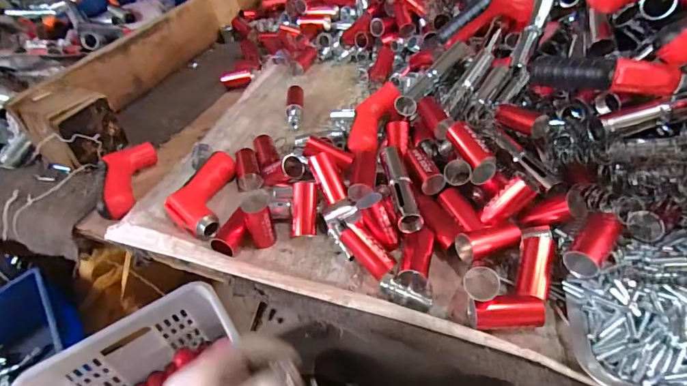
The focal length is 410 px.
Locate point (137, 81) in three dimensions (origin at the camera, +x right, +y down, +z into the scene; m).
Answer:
(-0.373, -0.202, 0.734)

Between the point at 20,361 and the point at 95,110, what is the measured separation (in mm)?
793

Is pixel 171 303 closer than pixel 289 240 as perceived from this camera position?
No

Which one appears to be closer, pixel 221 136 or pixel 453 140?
pixel 453 140

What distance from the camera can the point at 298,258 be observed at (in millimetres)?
459

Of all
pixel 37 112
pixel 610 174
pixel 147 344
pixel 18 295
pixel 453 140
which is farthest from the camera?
pixel 18 295

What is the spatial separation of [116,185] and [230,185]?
0.483 feet

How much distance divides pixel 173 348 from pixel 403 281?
64.1 cm

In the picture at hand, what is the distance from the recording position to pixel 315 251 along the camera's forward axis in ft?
1.522

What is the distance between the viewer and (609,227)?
1.239 feet

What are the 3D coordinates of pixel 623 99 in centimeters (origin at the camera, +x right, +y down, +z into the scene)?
(29.4, -9.8, 42.5)

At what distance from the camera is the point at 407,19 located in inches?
29.16

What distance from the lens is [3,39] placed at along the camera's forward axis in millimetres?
796

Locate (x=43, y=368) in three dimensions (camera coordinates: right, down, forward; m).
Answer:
(-0.522, 0.306, 0.705)

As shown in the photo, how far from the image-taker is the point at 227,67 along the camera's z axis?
91.1cm

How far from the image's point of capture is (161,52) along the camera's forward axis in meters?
0.773

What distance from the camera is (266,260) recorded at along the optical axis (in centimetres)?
45.9

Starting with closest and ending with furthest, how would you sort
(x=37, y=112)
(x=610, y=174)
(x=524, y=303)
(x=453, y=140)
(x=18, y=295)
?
(x=524, y=303) < (x=610, y=174) < (x=453, y=140) < (x=37, y=112) < (x=18, y=295)

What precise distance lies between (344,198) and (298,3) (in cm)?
56.6

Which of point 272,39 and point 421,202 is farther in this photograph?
point 272,39

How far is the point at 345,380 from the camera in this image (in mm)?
885

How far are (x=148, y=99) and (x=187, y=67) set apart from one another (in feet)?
0.389

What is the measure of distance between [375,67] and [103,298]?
0.909 m
